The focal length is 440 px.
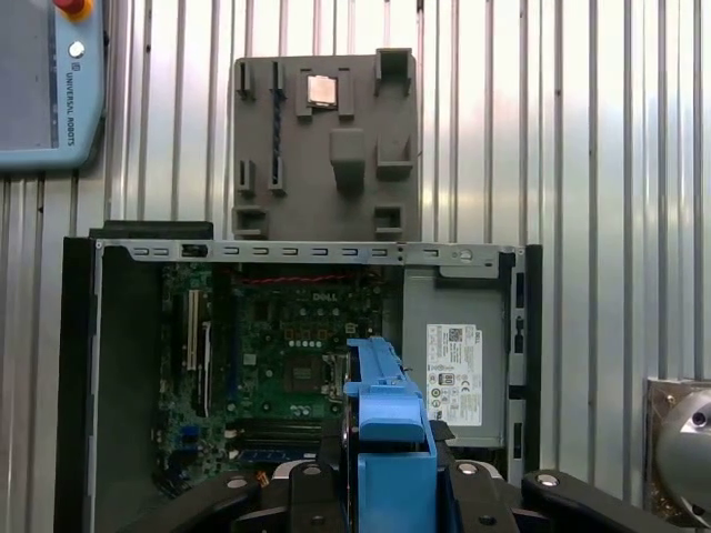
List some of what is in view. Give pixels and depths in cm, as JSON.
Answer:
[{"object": "blue plastic bracket", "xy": [389, 445], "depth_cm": 12.1}]

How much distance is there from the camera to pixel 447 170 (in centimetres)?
50.4

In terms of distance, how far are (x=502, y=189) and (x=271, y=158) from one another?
0.263 m

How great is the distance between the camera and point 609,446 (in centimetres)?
49.2

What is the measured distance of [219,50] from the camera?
51.3 cm

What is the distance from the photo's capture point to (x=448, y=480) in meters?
0.111

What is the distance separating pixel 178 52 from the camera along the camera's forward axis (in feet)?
1.686

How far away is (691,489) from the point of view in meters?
0.451

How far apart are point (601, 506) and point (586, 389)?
1.495 feet

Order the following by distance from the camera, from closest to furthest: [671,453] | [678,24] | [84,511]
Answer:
[84,511], [671,453], [678,24]

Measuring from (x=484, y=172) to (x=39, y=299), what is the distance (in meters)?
0.536

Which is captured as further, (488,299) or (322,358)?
(322,358)

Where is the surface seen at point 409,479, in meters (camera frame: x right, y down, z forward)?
(0.015, 0.055, 0.116)

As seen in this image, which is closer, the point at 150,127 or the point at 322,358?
the point at 322,358

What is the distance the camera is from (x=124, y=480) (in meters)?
0.387

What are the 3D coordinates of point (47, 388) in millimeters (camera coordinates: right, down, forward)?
(-352, 135, 503)

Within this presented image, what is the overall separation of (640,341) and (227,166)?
1.680 ft

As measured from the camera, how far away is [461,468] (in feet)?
0.372
